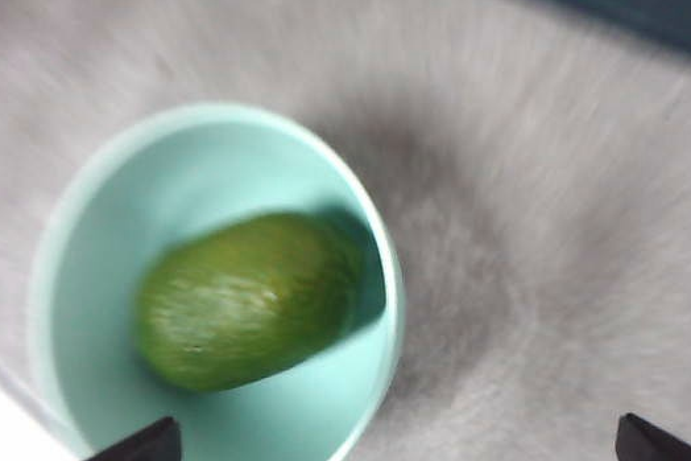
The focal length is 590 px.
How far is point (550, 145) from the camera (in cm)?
20.1
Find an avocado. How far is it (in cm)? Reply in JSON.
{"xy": [251, 300], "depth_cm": 17.6}
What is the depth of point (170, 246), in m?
0.22
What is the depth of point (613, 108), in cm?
19.6
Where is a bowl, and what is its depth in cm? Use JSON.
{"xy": [190, 175], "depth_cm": 20.8}
